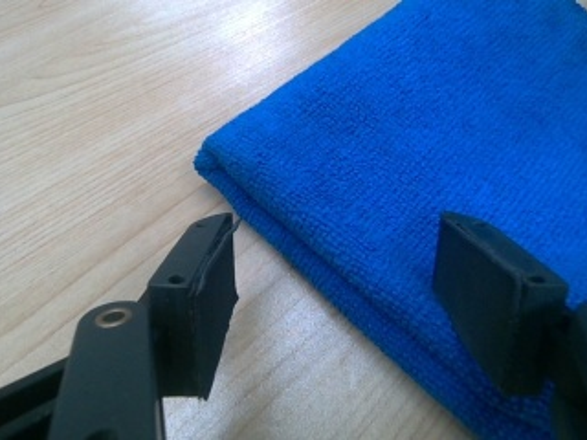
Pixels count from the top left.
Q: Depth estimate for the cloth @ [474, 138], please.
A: approximately 12.1 cm
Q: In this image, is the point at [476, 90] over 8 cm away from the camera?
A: yes
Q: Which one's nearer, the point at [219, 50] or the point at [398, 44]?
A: the point at [398, 44]
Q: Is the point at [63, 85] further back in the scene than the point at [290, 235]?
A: yes
